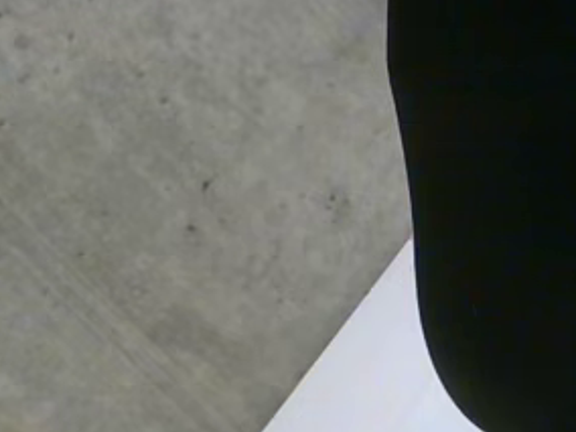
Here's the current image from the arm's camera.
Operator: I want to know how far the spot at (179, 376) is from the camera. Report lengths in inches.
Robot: 24.5 in, roughly.
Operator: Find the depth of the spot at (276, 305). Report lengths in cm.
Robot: It's roughly 66.9 cm from the lens.
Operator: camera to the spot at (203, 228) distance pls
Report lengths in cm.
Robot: The spot at (203, 228) sits about 65.1 cm away.
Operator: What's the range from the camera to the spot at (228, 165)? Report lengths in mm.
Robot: 671 mm or so.
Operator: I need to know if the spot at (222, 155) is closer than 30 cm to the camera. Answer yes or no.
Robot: no
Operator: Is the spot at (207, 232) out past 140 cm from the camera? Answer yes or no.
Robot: no
